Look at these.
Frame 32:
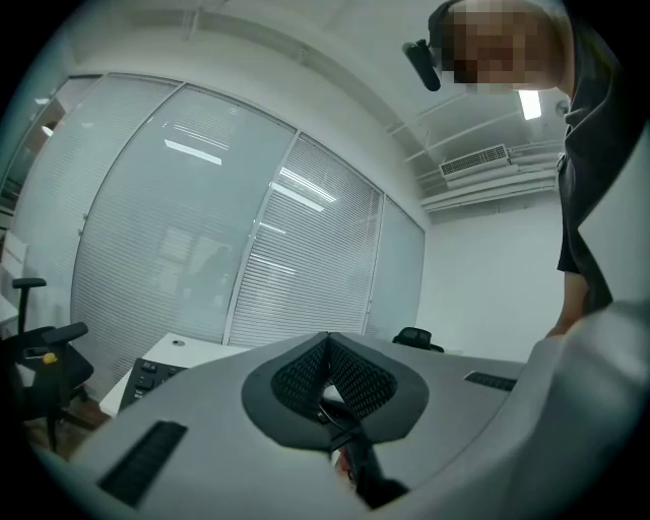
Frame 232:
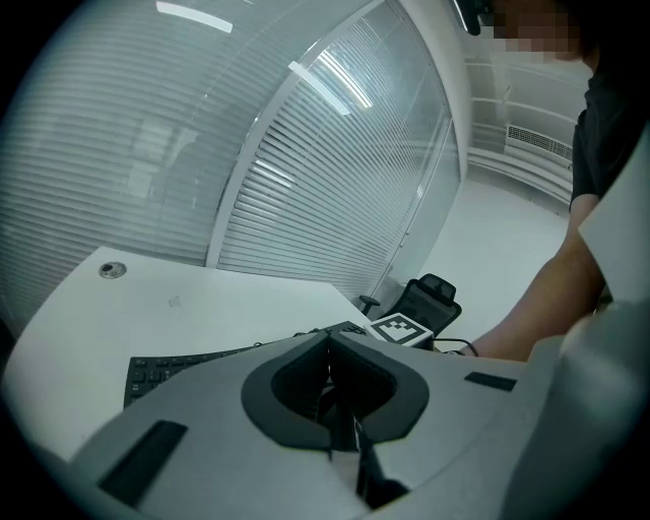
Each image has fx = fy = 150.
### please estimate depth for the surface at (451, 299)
Approx. 92.5cm

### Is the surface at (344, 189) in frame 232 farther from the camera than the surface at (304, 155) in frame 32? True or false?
False

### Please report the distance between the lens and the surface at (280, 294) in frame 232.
Approx. 42.2cm

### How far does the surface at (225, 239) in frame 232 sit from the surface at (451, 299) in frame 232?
Approx. 137.2cm

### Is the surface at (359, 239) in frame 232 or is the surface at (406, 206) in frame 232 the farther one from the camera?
The surface at (406, 206) in frame 232

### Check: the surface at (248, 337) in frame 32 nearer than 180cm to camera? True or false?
True

